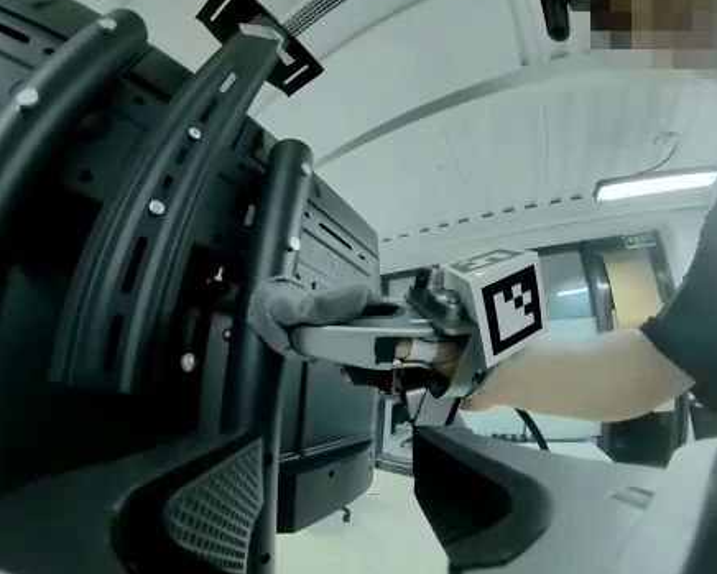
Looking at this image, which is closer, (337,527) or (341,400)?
(341,400)

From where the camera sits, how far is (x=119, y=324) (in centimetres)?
12.5

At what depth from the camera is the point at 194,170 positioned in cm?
18.8

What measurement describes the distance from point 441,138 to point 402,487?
3.357 metres

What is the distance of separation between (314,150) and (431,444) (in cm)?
177.1

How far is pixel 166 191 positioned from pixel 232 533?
9.03 inches

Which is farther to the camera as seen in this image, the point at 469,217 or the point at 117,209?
the point at 469,217

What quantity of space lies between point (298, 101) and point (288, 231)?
4.595 feet

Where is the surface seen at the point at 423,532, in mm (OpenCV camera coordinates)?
(543, 1865, 1378)

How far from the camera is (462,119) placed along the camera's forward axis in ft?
4.552

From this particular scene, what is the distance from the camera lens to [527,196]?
89.14 inches

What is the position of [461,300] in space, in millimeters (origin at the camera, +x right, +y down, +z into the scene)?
(73, 9, 172)

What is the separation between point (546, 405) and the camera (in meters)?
0.176

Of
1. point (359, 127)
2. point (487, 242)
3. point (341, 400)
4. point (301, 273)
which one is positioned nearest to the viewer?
point (301, 273)

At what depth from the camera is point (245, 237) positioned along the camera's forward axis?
9.33 inches

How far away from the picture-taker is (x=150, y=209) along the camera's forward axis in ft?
0.505

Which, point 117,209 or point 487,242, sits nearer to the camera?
point 117,209

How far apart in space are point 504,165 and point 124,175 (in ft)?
8.253

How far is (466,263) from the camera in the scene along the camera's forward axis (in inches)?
7.63

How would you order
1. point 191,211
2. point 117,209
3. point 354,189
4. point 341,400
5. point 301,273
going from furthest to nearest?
1. point 354,189
2. point 341,400
3. point 301,273
4. point 191,211
5. point 117,209

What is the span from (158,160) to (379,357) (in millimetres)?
236

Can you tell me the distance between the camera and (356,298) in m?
0.162

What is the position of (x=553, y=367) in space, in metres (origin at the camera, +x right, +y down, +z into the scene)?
(0.164, 0.063, 0.174)
